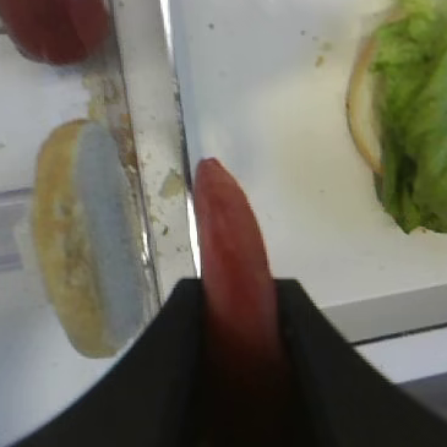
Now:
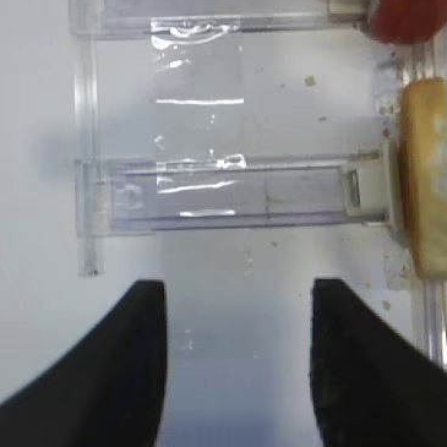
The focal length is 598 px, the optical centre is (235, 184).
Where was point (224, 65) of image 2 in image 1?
out of view
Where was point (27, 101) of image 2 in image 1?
out of view
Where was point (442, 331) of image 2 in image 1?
hidden
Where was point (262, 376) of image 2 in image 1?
out of view
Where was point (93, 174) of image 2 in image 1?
out of view
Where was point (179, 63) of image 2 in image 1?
out of view
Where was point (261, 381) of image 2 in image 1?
out of view
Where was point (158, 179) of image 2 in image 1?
out of view
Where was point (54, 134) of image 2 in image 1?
out of view
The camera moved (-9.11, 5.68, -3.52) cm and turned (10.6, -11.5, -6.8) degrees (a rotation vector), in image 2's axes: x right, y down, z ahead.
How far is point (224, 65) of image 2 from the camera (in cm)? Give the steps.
In image 1: out of view, so can't triangulate
Estimated depth: about 30.4 cm
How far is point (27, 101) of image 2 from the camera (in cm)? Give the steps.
In image 1: out of view, so can't triangulate
Estimated depth: about 30.6 cm
